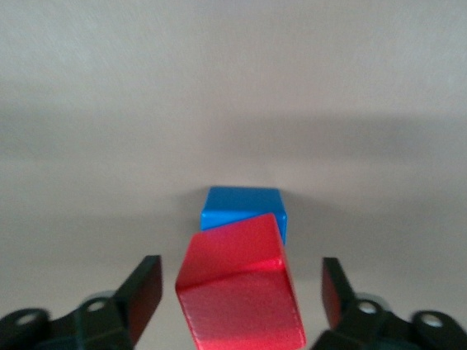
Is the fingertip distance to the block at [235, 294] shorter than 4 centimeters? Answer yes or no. Yes.
